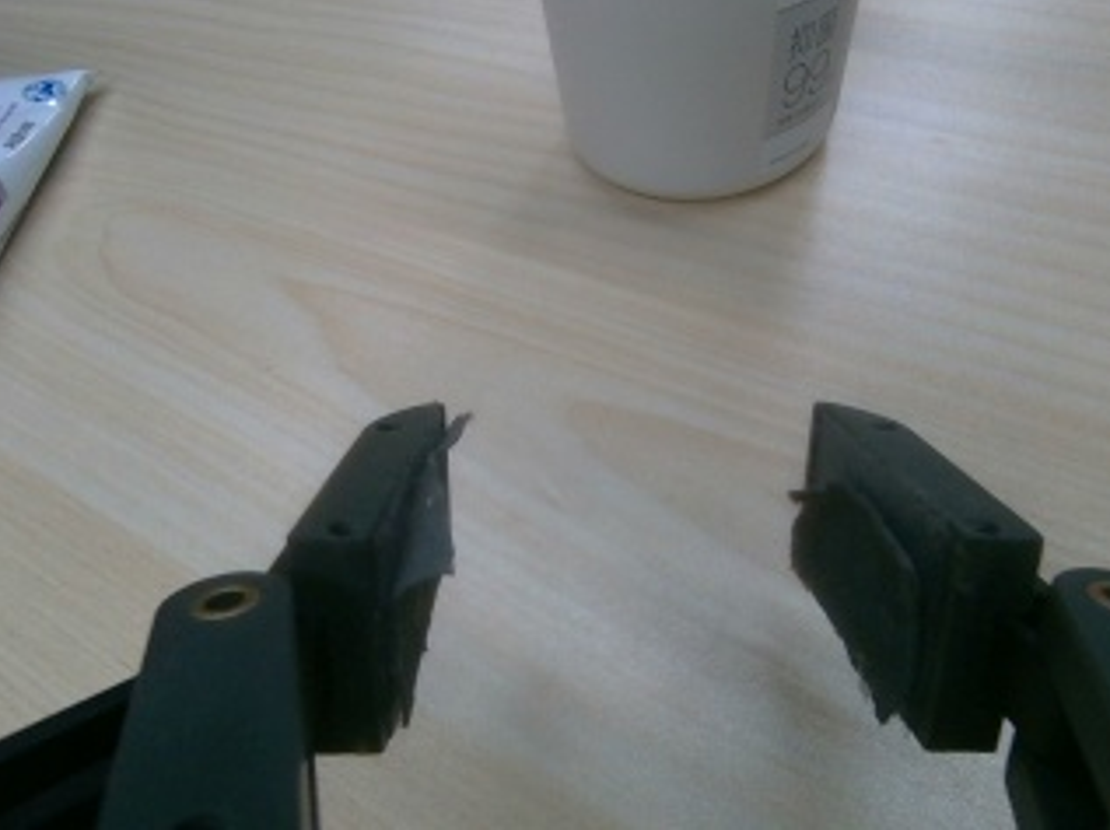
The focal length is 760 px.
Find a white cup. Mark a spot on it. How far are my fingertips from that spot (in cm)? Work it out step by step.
Where the fingertips would meet: at (619, 454), depth: about 11.2 cm
White cup: at (705, 85), depth: about 15.9 cm
Forward = object depth - fingertip depth = 15.9 - 11.2 = 4.7 cm
Right of the fingertips: about 2.2 cm
Down from the fingertips: about -7.4 cm
Total distance = sqrt(forward^2 + right^2 + down^2) = sqrt(4.7^2 + 2.2^2 + (-7.4)^2) = 9.0 cm
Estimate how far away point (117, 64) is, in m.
0.277
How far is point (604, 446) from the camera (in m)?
0.151
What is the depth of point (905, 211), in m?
0.175
